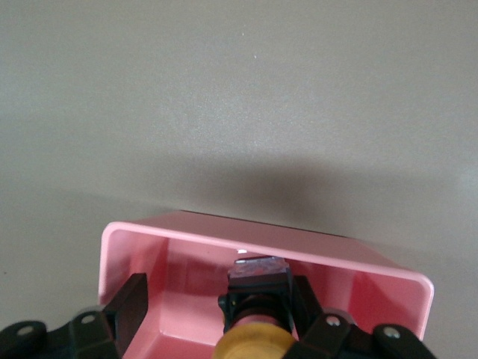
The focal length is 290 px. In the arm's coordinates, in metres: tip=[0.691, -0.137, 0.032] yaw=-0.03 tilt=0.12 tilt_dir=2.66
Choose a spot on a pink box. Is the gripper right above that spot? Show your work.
Pink box: at (187, 250)
Spot straight below the gripper: (221, 286)
Offset right in the picture ≈ -0.030 m
Offset up in the picture ≈ 0.009 m
Picture right, in the arm's axes = (cos(yaw), sin(yaw)) = (cos(-0.03), sin(-0.03)) = (1.000, -0.030)
Picture up, in the arm's axes = (-sin(yaw), cos(yaw)) = (0.030, 1.000)
Move = offset right · picture right + offset up · picture up = -0.030 · (1.000, -0.030) + 0.009 · (0.030, 1.000) = (-0.030, 0.010) m
New position = tip + move = (0.691, -0.137) + (-0.030, 0.010) = (0.661, -0.127) m
Distance to move = √((-0.030)² + 0.010²) = 0.032 m
Lined up (within 0.02 m)? 0.032 ≥ 0.02, so no
